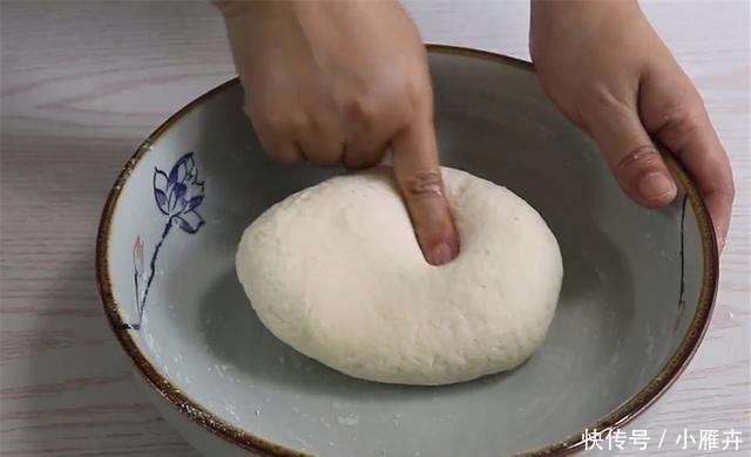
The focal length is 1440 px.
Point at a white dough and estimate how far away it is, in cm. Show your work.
Pixel: (390, 287)
Opposite edges: (237, 266), (559, 292)
Apparent size = √((559 − 237)² + (292 − 266)²) = 323 px
Physical size ≈ 13.5 cm
Depth = focal length × physical size / apparent size = 1440 × 13.5 / 323 = 60.2 cm
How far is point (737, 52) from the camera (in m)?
0.794
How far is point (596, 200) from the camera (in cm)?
66.1
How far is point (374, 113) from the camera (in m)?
0.610
